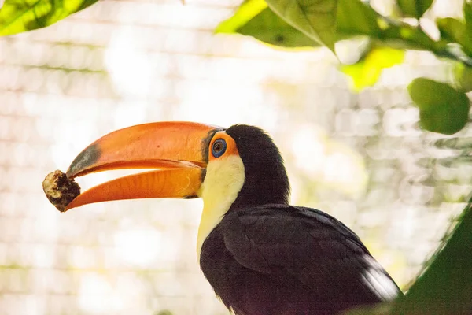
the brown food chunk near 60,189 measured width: 4.2 centimeters.
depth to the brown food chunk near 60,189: 103.5 centimeters.
